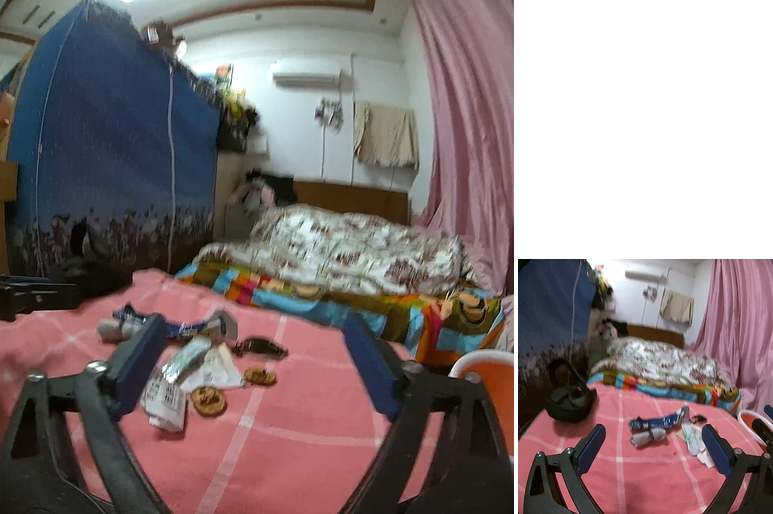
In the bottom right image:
The white wrapper at (693,438) and the blue wrapper at (657,421) differ in depth, and the closer of them is the white wrapper.
The photo places the orange bin at (748,416) at a depth of 437 millimeters.
The z-distance from the camera to the grey roll at (649,436) is 190 millimeters.
The distance from the camera to the surface at (622,446) is 181 millimeters.
Depth comparison of the surface at (727,389) and the surface at (645,413): the farther is the surface at (727,389).
The estimated depth of the surface at (615,452) from the camera is 166 millimeters.
Measured in 3D, the distance from the orange bin at (748,416) to the blue wrapper at (657,421) is 543 millimeters.
